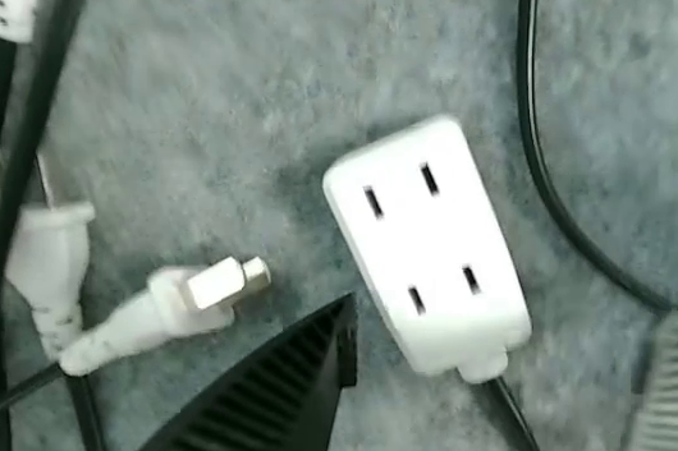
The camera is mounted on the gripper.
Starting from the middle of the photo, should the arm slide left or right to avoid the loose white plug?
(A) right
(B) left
A
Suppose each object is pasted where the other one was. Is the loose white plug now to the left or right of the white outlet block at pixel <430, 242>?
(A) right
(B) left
A
